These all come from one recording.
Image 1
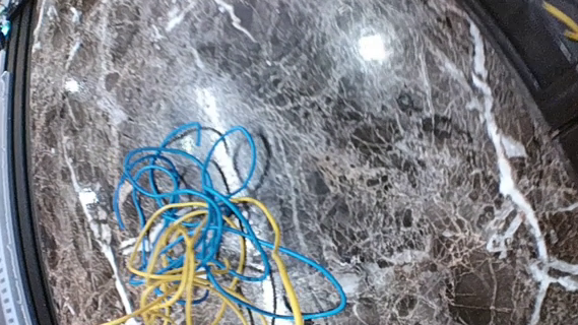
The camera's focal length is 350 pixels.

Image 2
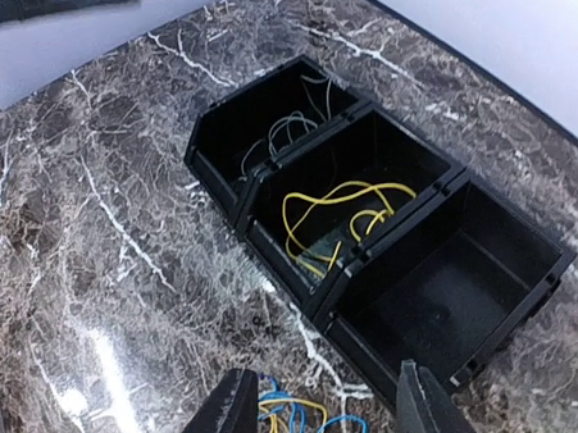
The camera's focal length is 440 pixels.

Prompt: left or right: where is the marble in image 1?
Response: right

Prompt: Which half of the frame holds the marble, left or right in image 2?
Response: left

